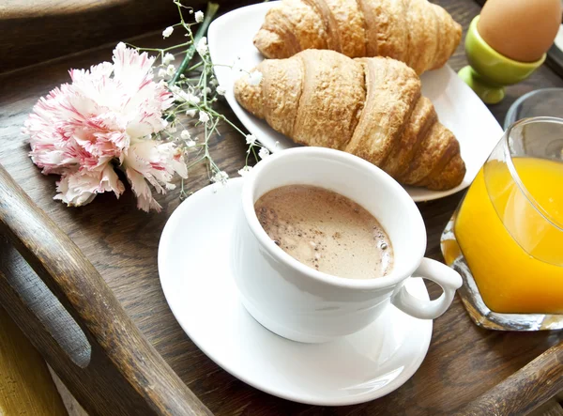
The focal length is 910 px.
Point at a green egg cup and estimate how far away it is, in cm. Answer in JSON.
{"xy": [492, 68], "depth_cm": 61.4}
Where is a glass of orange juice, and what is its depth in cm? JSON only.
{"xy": [512, 232], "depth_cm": 47.0}
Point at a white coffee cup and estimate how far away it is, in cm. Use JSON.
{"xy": [312, 288], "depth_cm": 39.6}
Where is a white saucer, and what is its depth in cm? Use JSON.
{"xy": [260, 346], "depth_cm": 42.5}
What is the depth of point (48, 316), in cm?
40.3
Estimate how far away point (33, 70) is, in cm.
52.9
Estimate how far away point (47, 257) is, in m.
0.381
